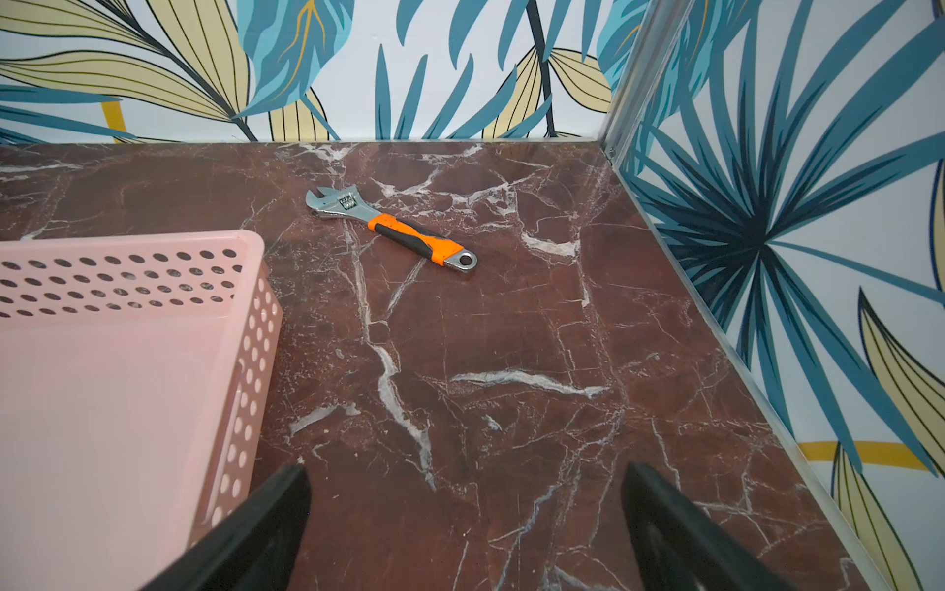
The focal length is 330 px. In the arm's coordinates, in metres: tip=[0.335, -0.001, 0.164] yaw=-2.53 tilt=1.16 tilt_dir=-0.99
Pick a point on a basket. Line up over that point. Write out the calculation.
Basket: pixel (139, 323)
Where the gripper would land: (448, 539)
Error right in the image ~ -0.259 m
Error up in the image ~ 0.130 m
Image right, in the arm's axes = (cos(yaw), sin(yaw)) = (cos(-2.53), sin(-2.53)) = (-0.819, -0.574)
Image up, in the arm's axes = (-sin(yaw), cos(yaw)) = (0.574, -0.819)
Move = error right * image right + error up * image up = -0.259 * (-0.819, -0.574) + 0.130 * (0.574, -0.819) = (0.287, 0.042) m
New position = tip + move = (0.335, -0.001) + (0.287, 0.042) = (0.622, 0.041) m
Length of the move = sqrt(0.287**2 + 0.042**2) = 0.290 m
Lined up before moving (within 0.02 m)? 0.290 >= 0.02, so no
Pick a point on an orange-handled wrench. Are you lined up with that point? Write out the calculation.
Orange-handled wrench: pixel (339, 204)
Where the gripper would land: (448, 539)
Error right in the image ~ -0.129 m
Error up in the image ~ 0.275 m
Image right, in the arm's axes = (cos(yaw), sin(yaw)) = (cos(-2.53), sin(-2.53)) = (-0.819, -0.574)
Image up, in the arm's axes = (-sin(yaw), cos(yaw)) = (0.574, -0.819)
Move = error right * image right + error up * image up = -0.129 * (-0.819, -0.574) + 0.275 * (0.574, -0.819) = (0.264, -0.151) m
New position = tip + move = (0.335, -0.001) + (0.264, -0.151) = (0.599, -0.152) m
Length of the move = sqrt(0.264**2 + (-0.151)**2) = 0.304 m
Lined up (within 0.02 m)? 0.304 >= 0.02, so no
